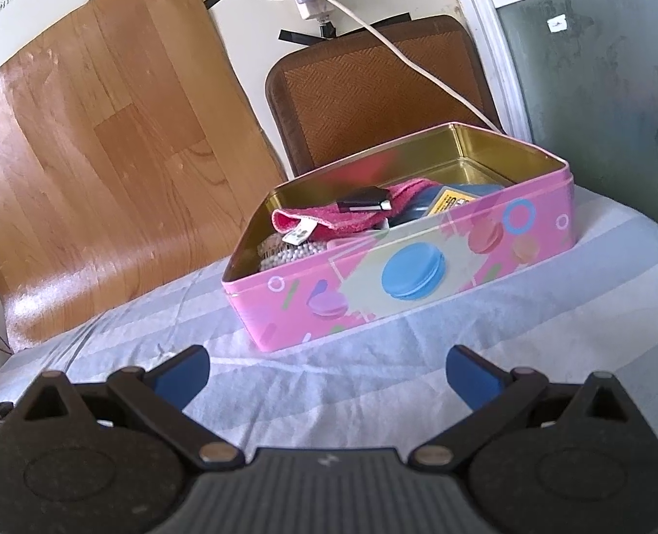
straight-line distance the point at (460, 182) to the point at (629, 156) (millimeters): 243
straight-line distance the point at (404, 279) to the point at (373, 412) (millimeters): 97
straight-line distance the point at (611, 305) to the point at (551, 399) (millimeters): 170
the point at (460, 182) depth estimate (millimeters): 475
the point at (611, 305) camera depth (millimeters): 182
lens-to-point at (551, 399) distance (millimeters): 72
